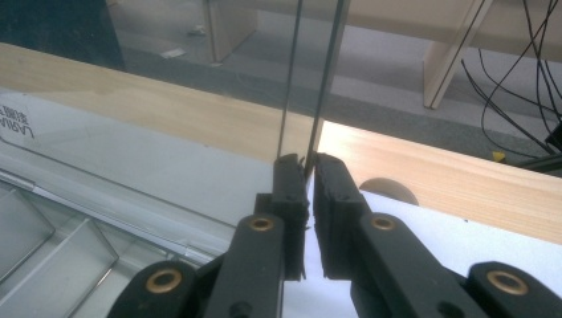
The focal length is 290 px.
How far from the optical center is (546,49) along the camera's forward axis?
1.11 metres

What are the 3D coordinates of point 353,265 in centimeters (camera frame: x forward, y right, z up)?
(7.6, 1.9, -2.8)

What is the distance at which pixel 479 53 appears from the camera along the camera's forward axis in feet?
6.03

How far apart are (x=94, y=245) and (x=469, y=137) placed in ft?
4.98

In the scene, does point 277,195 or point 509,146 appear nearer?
point 277,195

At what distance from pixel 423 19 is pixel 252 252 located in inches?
57.83

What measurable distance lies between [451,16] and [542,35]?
31.8 cm

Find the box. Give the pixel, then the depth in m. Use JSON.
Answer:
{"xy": [73, 244], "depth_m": 0.133}

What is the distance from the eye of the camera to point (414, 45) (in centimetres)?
200.3

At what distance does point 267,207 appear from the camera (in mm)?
81

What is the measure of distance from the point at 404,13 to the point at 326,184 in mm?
1427

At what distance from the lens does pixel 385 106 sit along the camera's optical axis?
146.1cm

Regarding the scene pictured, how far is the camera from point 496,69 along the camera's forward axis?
176.3cm

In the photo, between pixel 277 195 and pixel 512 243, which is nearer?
pixel 277 195

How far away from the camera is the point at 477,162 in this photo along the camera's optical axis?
0.874ft

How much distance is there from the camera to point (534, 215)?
0.23 metres

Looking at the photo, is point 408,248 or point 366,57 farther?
point 366,57

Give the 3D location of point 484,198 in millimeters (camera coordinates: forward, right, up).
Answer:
(236, 168, -32)
